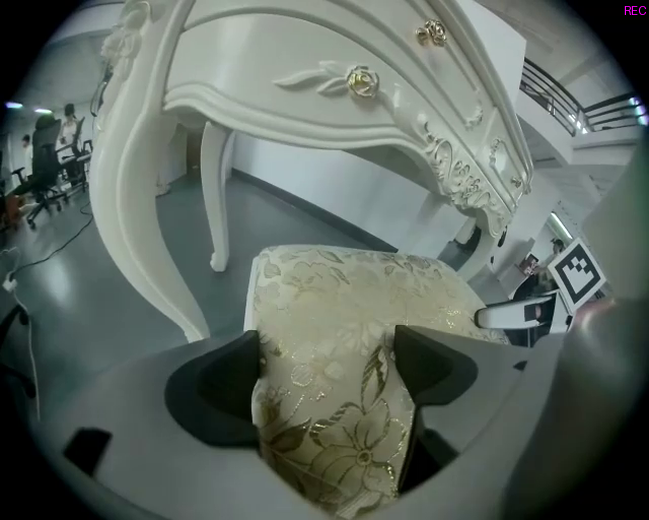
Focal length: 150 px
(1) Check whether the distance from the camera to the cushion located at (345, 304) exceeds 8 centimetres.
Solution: Yes.
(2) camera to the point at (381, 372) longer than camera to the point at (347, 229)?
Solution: No.
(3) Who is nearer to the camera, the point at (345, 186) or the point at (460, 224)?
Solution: The point at (460, 224).
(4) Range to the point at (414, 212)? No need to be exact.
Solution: About 95 centimetres.
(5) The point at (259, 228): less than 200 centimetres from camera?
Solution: Yes.
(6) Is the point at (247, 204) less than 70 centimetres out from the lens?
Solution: No.
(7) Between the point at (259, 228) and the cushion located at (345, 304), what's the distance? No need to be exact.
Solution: About 101 centimetres.
